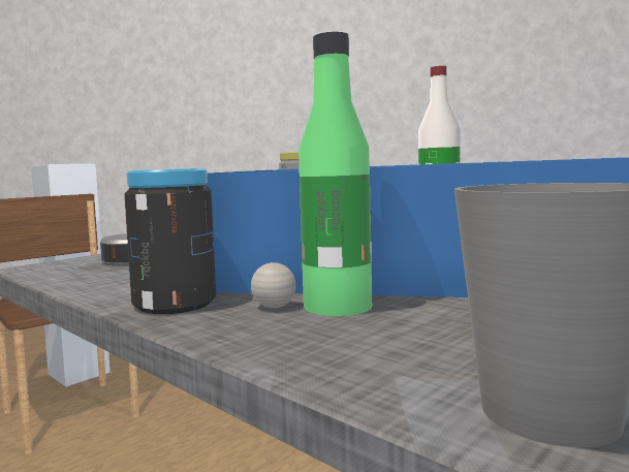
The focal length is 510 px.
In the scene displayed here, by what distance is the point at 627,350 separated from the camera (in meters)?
0.22

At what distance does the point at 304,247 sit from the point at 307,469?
137.2 centimetres

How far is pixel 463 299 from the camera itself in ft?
1.54

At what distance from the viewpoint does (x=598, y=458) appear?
221 mm

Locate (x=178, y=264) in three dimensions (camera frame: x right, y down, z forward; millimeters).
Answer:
(-116, 25, 428)

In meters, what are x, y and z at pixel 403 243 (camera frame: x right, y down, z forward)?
(0.081, 0.006, 0.477)

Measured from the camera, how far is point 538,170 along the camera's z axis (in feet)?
1.48

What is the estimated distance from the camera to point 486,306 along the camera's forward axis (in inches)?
9.32

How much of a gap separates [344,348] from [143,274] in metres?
0.19

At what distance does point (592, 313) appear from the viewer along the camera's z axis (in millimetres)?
213

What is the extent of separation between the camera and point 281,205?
19.26 inches

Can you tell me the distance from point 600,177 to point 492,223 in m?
0.28

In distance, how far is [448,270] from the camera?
1.554 feet

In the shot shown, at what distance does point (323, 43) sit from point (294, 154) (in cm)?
48.9
